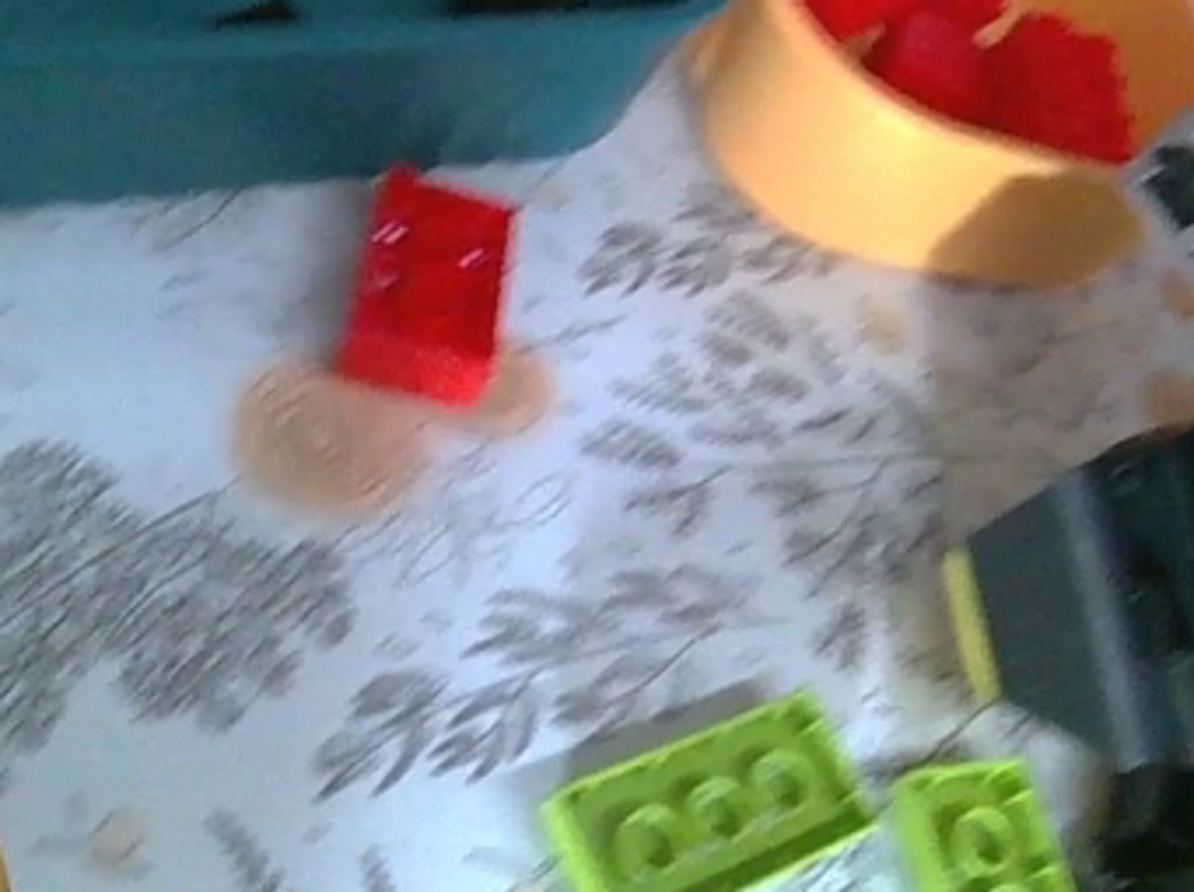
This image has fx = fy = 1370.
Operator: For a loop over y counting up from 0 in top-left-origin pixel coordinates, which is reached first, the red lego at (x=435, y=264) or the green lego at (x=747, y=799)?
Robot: the red lego
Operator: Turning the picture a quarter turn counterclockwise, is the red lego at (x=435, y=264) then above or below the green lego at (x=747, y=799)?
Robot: below
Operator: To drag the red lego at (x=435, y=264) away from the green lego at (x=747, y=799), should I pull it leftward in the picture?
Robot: yes
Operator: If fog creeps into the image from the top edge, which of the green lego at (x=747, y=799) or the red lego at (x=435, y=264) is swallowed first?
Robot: the red lego
